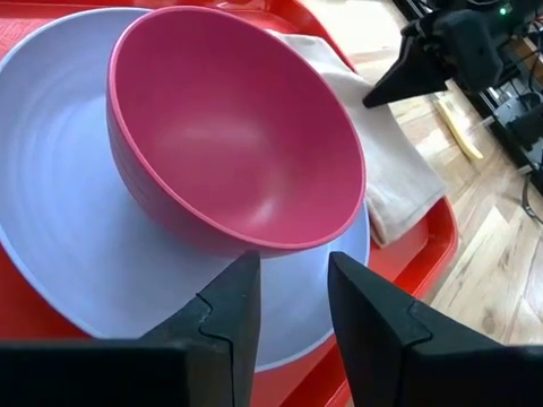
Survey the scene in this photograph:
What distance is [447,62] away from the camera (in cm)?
34.2

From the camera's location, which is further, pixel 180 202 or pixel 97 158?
pixel 97 158

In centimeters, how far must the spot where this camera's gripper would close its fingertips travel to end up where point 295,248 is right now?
5.3

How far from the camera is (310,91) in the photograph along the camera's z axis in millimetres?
243

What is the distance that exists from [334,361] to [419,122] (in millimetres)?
392

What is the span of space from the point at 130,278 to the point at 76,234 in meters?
0.04

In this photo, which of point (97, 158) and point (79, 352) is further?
point (97, 158)

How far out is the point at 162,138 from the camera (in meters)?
0.22

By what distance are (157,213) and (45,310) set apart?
7.8 centimetres

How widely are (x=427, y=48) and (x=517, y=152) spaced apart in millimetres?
436

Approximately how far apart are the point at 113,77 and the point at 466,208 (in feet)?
1.52

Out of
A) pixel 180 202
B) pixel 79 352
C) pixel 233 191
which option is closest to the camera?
pixel 79 352

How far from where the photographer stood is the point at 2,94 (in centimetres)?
17.8

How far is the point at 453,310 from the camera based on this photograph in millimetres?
361

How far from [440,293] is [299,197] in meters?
0.21

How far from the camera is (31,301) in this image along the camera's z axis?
0.568 ft

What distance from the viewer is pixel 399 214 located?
355 mm

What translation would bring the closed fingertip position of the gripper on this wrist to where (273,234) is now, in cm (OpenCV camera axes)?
(-0.7, -0.1, 11.4)

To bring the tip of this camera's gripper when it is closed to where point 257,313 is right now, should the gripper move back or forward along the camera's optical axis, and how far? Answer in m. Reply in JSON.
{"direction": "back", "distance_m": 0.018}

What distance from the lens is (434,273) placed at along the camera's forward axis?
0.33 m

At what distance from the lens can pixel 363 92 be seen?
1.307 ft

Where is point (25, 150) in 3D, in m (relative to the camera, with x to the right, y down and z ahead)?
(-0.130, -0.028, 0.190)

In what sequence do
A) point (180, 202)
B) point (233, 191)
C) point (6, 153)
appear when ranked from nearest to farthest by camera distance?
point (180, 202), point (6, 153), point (233, 191)

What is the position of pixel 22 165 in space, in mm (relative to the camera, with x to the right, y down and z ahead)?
(-129, -19, 185)

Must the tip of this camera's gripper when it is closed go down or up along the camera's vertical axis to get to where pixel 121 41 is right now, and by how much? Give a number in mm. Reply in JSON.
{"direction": "up", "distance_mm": 93}

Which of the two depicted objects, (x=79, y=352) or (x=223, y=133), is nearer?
(x=79, y=352)

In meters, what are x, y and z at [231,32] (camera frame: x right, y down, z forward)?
(-0.025, -0.104, 0.222)
